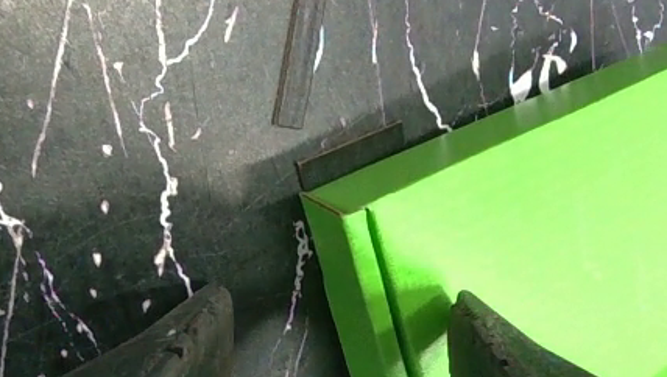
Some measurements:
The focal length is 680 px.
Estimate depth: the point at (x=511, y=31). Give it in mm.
approximately 184 mm
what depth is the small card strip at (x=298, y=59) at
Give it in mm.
approximately 150 mm
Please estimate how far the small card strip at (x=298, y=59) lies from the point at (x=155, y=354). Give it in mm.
approximately 76 mm
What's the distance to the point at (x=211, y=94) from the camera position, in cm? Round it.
approximately 14 cm
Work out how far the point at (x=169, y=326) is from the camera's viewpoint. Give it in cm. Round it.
approximately 11 cm
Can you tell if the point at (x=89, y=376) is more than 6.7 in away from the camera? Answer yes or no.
no
